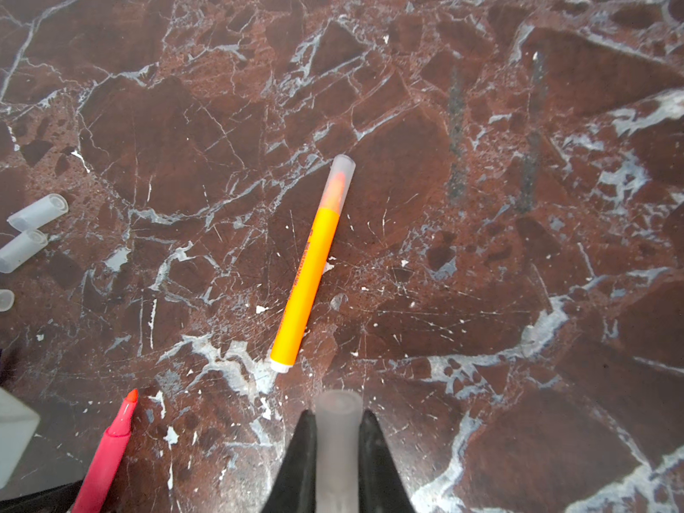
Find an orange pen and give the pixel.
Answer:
[309, 270]

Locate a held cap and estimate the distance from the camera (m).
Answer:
(339, 462), 0.072 m

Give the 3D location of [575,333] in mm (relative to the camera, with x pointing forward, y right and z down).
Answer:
(168, 132, 41)

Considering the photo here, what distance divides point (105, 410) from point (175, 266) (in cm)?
10.1

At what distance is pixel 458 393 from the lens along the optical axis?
0.555 feet

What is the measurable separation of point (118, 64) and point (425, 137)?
0.27 metres

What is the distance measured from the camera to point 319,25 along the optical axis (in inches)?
8.94

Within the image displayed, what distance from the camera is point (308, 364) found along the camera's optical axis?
0.18m

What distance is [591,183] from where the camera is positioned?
182 millimetres

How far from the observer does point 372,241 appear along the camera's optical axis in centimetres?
19.1

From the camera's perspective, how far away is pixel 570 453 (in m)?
0.16

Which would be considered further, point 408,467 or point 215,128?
point 215,128

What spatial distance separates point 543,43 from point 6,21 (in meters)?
0.48

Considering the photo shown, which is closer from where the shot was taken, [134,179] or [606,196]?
[606,196]

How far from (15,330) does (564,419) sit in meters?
0.38

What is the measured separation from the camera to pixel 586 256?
17.5 cm

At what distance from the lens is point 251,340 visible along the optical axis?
189 millimetres

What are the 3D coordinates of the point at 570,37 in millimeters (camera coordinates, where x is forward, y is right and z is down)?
(201, 154, -138)
